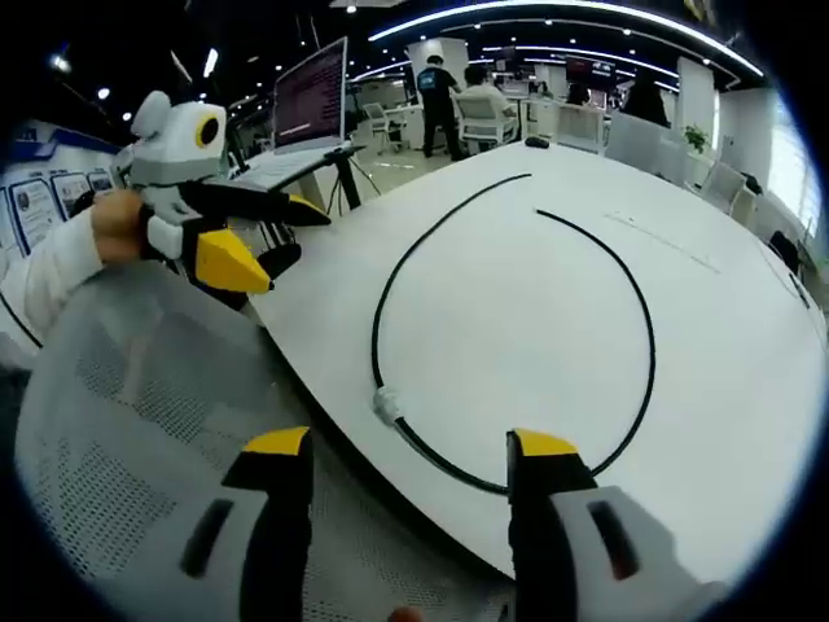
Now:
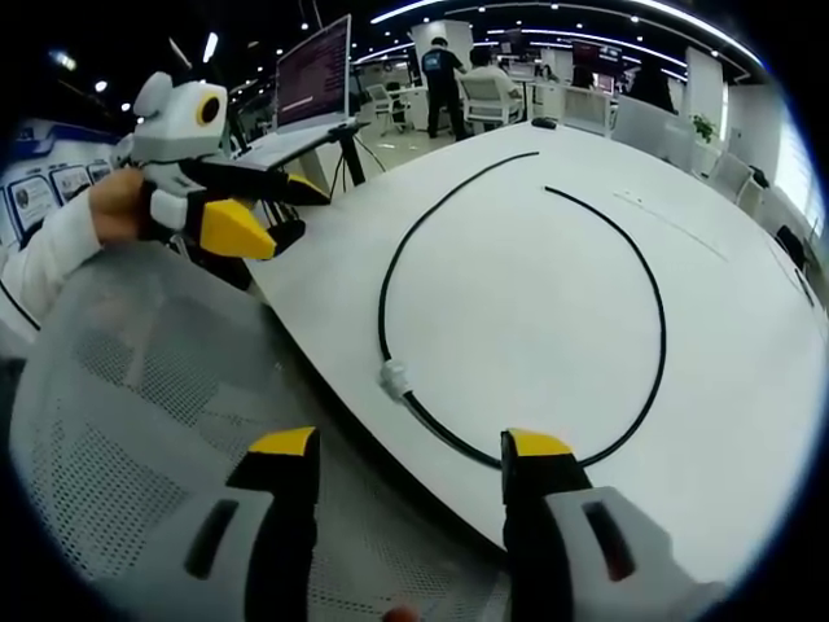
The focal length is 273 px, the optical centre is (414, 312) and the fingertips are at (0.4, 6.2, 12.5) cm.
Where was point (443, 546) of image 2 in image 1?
[438, 565]
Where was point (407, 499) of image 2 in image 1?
[400, 521]
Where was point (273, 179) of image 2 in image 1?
[273, 200]
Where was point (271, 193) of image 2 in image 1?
[270, 214]
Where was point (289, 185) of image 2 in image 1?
[289, 206]
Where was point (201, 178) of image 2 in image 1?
[198, 204]
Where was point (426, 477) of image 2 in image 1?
[418, 501]
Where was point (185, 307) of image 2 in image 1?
[183, 327]
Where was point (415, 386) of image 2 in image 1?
[407, 412]
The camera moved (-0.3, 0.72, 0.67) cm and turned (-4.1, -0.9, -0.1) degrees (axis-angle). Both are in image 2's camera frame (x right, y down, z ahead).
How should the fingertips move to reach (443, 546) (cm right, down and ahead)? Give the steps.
In image 1: (438, 565)
Lens distortion: too large to triangulate
Depth ≈ 14.3 cm
Right of the camera ≈ 2.1 cm
Down from the camera ≈ 16.9 cm
Offset = (right, down, depth) − fingertips = (2.1, 16.9, 14.3) − (0.4, 6.2, 12.5) = (1.7, 10.7, 1.8) cm
Between the fingers? no
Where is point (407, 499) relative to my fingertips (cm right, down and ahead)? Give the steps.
In image 1: (400, 521)
Lens distortion: too large to triangulate
Depth ≈ 17.4 cm
Right of the camera ≈ -0.5 cm
Down from the camera ≈ 14.4 cm
Offset = (right, down, depth) − fingertips = (-0.5, 14.4, 17.4) − (0.4, 6.2, 12.5) = (-0.9, 8.2, 4.9) cm
Between the fingers? no
